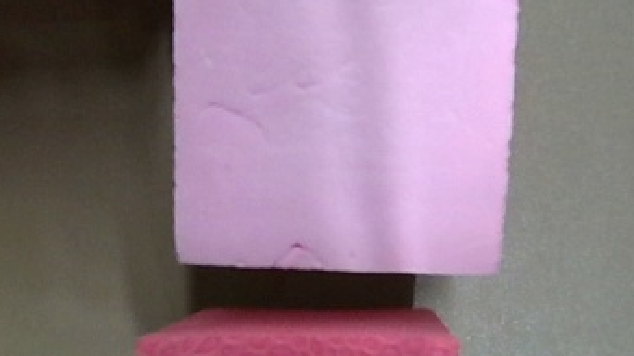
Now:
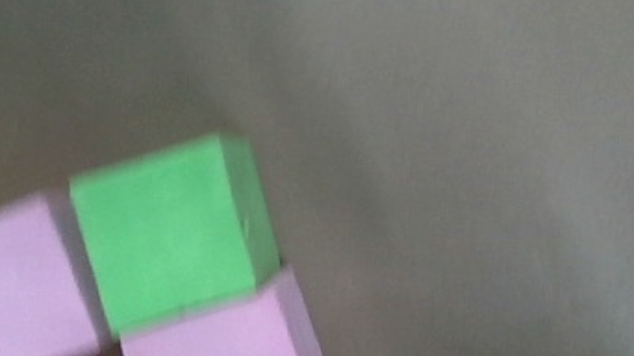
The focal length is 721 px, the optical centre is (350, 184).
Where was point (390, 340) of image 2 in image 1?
[566, 135]
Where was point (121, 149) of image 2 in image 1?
out of view
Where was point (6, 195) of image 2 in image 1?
out of view
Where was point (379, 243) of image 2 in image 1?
out of view
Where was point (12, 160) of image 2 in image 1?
out of view
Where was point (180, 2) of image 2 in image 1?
out of view
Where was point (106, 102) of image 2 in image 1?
out of view
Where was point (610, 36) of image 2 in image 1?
out of view
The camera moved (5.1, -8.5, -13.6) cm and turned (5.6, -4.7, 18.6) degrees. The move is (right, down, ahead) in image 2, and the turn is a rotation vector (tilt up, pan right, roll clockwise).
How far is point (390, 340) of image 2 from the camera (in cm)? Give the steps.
In image 1: (566, 135)
Lens distortion: small
Corrected for the turn = (566, 135) rotated by (-5.6, 4.7, -18.6) degrees = (613, 127)
Shift in x = 613 - 390 = 223 px
Pixels from centre = 613 - 350 = 263 px
Depth = (focal length · move right - pixels from centre · move ahead) / shift = (721 · 5.1 - 263 · (-13.6)) / 223 = (3677.1 - (-3576.8)) / 223 = 7253.9 / 223 = 32.5 cm
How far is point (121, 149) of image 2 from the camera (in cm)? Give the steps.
In image 1: out of view, so can't triangulate
Estimated depth ≈ 32.7 cm
